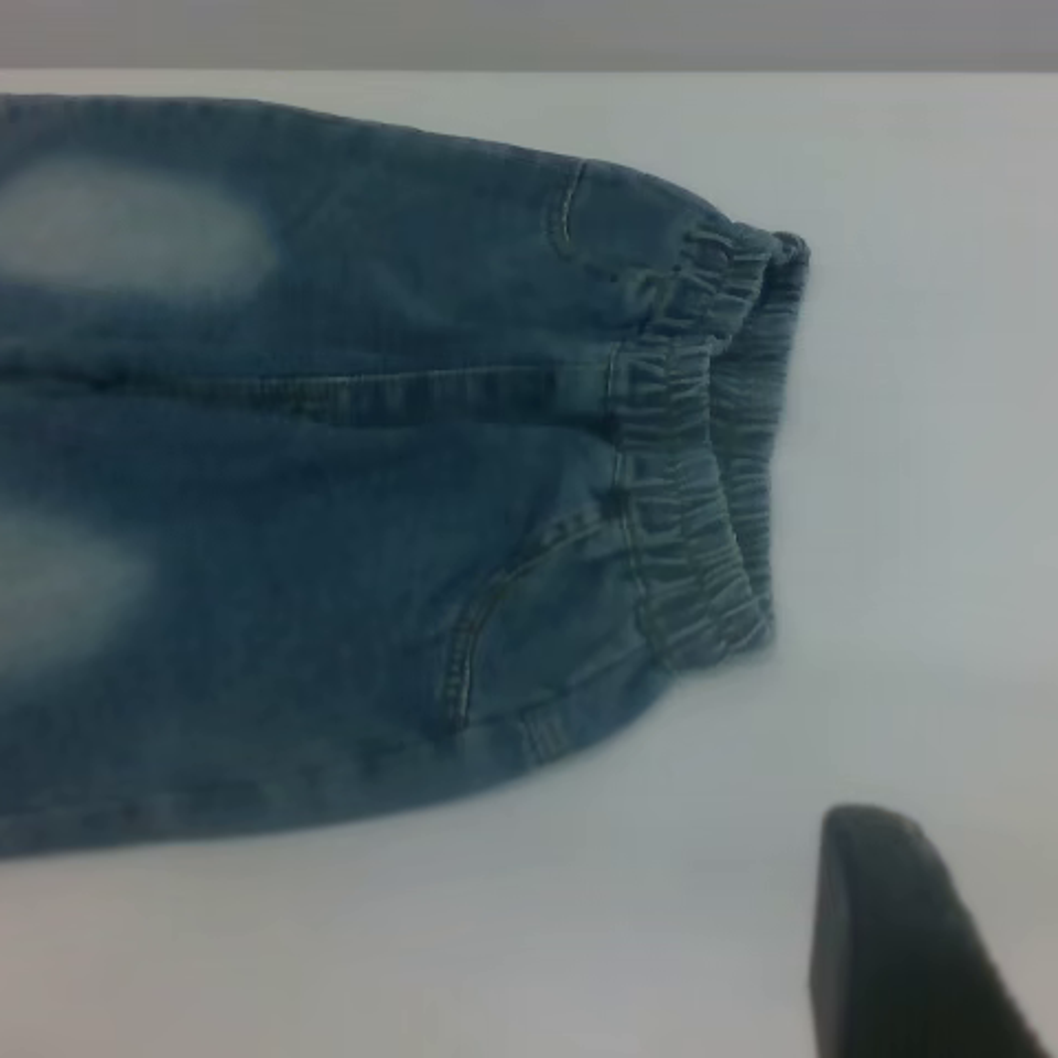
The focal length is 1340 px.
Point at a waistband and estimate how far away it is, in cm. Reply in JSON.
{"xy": [699, 380], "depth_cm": 55.4}
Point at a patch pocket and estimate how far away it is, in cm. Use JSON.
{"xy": [552, 618], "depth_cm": 50.4}
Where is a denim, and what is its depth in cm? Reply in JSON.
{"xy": [331, 486], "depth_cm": 55.6}
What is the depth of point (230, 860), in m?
0.468
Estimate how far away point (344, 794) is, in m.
0.474
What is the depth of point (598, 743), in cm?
48.0
